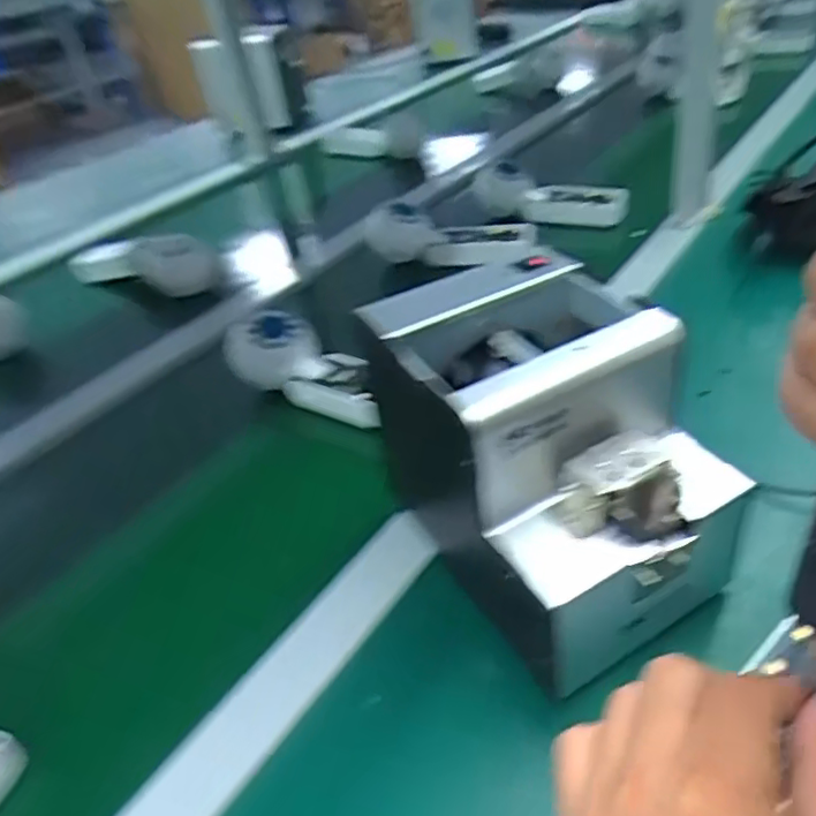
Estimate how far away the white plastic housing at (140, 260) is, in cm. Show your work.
Endpoints: (67, 265), (222, 265)
True size: about 16.6 cm
Size in the image = 222 - 67 = 155 px
Focal length: about 710 px
Depth = focal length * true size / size in the image = 710 * 16.6 / 155 = 76.0 cm
